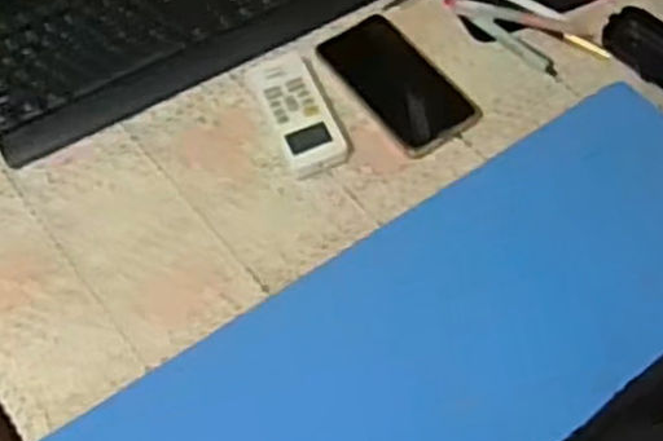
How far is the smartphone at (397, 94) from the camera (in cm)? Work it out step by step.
Edges: (346, 29), (450, 139)
Physical size across the view ≈ 13.7 cm
Size in the image = √((450 − 346)² + (139 − 29)²) = 151 px
Focal length ≈ 950 px
Depth = focal length × physical size / size in the image = 950 × 13.7 / 151 = 86.2 cm
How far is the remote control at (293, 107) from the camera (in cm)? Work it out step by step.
Edges: (272, 58), (326, 169)
Physical size across the view ≈ 10.9 cm
Size in the image = √((326 − 272)² + (169 − 58)²) = 123 px
Depth = focal length × physical size / size in the image = 950 × 10.9 / 123 = 84.2 cm
